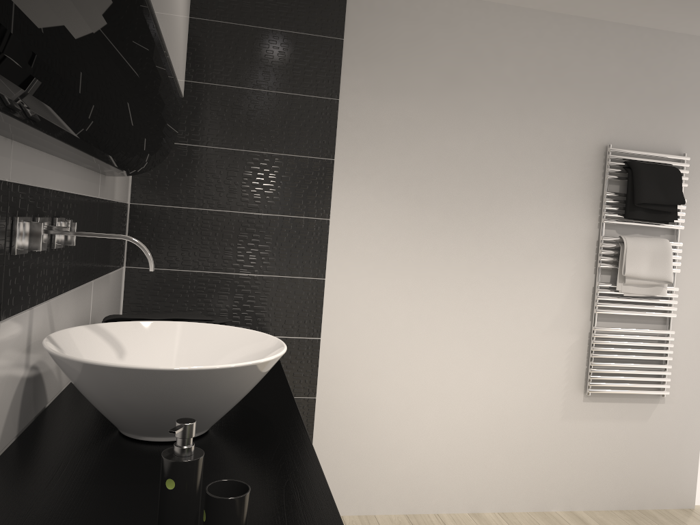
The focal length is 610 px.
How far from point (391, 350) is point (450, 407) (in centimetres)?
43

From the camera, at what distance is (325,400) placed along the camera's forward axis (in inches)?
113

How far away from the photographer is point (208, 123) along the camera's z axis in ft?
8.87

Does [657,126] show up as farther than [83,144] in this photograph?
Yes

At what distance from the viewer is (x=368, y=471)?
291 centimetres

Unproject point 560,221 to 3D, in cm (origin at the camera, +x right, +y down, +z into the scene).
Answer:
(107, -11, 307)

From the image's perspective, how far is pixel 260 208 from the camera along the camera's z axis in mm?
2764

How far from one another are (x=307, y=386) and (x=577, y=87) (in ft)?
6.57

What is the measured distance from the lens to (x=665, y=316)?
125 inches

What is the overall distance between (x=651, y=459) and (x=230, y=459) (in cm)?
276

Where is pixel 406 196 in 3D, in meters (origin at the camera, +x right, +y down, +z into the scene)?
(0.27, -0.22, 2.91)

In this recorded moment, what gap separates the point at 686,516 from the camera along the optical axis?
3187mm

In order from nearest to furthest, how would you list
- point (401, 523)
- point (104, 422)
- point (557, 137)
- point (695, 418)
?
point (104, 422), point (401, 523), point (557, 137), point (695, 418)

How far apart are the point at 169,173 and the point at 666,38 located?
2609mm

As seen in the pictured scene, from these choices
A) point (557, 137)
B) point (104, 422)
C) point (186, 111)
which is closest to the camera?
point (104, 422)

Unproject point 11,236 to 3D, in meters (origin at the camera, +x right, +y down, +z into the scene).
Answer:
(-0.68, -0.01, 1.22)

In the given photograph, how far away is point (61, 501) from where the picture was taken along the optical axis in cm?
106

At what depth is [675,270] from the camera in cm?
317

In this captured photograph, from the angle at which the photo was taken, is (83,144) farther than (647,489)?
No

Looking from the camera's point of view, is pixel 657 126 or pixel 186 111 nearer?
pixel 186 111

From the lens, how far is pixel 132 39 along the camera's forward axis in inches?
39.8

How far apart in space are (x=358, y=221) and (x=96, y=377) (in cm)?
177

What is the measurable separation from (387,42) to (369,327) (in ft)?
4.44
